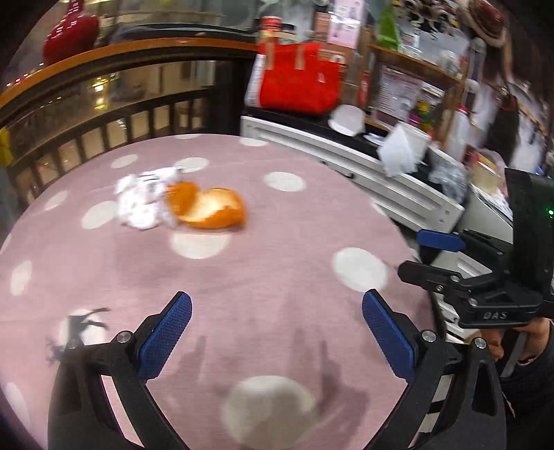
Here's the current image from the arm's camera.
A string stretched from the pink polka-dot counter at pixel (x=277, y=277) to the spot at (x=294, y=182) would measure 20.1 cm.
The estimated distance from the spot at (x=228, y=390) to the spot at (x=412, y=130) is 63.6 cm.
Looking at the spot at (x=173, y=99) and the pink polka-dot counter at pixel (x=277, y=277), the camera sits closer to the pink polka-dot counter at pixel (x=277, y=277).
